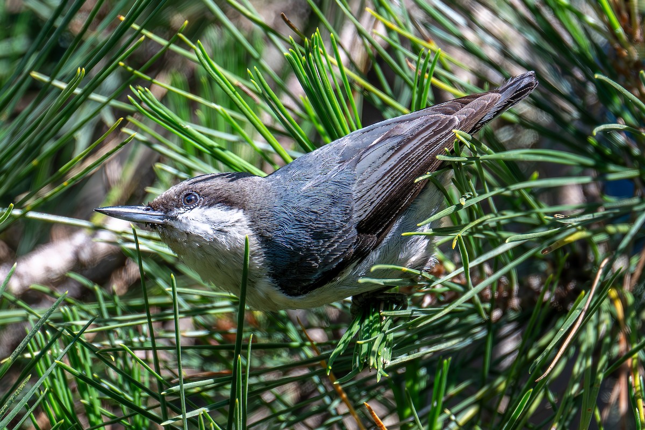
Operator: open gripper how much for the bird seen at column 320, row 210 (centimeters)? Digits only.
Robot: 3.5
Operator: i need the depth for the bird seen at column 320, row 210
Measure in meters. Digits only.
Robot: 0.201
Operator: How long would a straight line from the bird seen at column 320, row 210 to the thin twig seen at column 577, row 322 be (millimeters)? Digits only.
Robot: 67
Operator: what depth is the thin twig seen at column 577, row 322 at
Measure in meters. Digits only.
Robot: 0.160
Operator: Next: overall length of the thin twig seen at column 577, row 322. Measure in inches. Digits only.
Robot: 1.0
